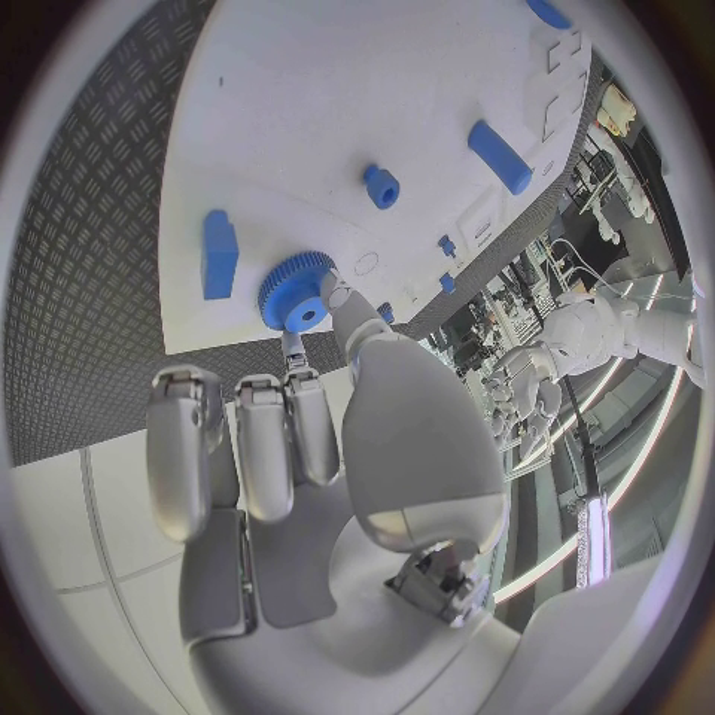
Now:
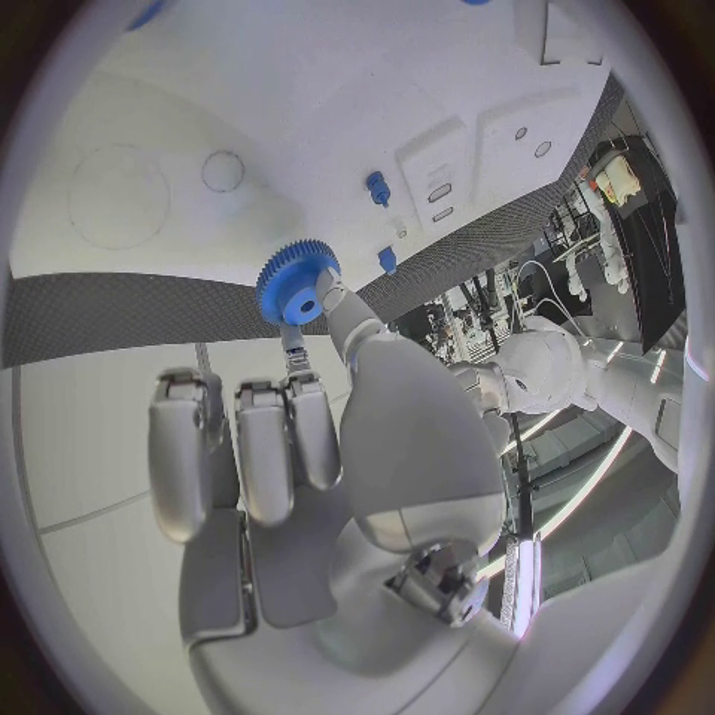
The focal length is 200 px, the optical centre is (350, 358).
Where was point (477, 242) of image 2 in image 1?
[508, 240]
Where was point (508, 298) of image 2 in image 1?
[545, 265]
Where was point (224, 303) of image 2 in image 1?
[333, 344]
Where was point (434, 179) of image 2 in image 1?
[478, 224]
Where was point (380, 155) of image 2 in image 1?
[447, 225]
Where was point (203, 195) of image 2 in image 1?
[350, 277]
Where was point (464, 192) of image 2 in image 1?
[496, 220]
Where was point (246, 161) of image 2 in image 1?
[379, 253]
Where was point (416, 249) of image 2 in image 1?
[465, 266]
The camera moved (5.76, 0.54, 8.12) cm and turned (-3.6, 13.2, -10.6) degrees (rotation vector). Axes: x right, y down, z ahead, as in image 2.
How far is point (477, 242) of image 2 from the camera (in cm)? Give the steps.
Match in image 1: (508, 240)
Lens distortion: too large to triangulate
Depth by eye ~ 29.7 cm
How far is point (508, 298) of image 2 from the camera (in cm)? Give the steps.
Match in image 1: (545, 265)
Lens distortion: too large to triangulate
Depth by eye ~ 331.6 cm
